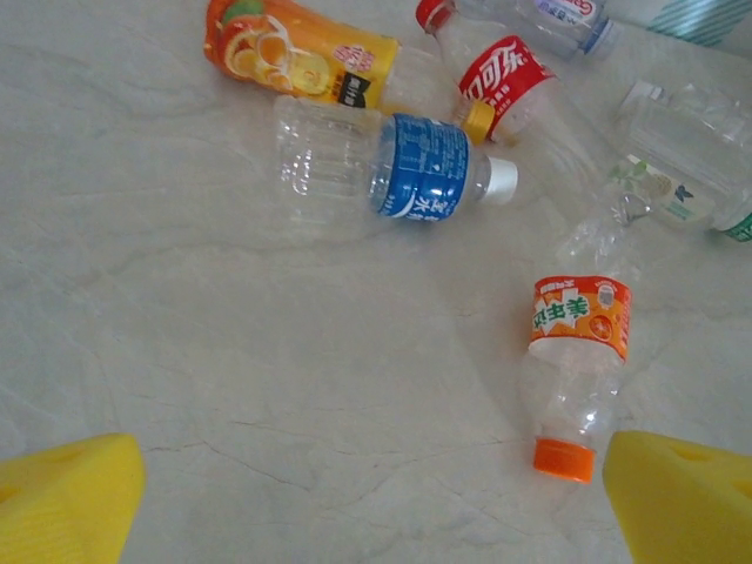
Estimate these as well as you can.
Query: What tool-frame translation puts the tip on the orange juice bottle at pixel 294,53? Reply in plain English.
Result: About 4.9 cm to the left, 7.6 cm up and 26.6 cm forward.
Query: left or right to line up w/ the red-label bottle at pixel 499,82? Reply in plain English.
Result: Right, I think.
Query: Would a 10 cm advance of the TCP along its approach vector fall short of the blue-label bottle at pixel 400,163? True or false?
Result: true
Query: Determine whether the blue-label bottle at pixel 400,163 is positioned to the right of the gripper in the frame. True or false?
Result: true
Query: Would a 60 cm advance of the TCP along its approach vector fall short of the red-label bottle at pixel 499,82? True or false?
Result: false
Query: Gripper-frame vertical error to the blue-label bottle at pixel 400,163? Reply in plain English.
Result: The blue-label bottle at pixel 400,163 is 1.7 cm up.
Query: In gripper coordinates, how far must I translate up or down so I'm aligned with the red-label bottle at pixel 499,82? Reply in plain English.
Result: The up/down move of the end effector in its own frame that lines it up with the red-label bottle at pixel 499,82 is 5.7 cm up.
